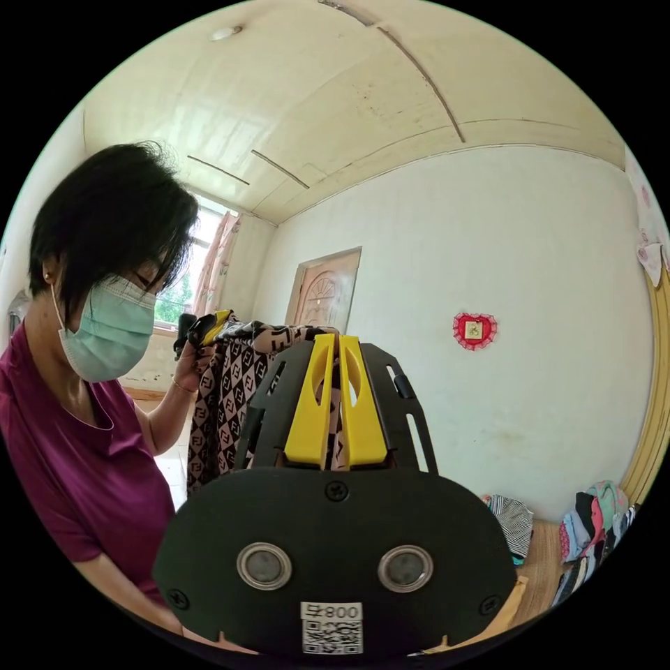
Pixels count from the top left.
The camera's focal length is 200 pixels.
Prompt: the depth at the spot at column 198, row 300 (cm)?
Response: It's 273.4 cm away.

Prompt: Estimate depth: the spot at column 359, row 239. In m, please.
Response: The spot at column 359, row 239 sits about 1.886 m away.

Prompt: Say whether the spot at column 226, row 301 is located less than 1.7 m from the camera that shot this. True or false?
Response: false

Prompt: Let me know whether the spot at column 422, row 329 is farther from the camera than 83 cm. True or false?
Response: true

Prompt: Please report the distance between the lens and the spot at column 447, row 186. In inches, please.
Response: Its depth is about 48.7 in.

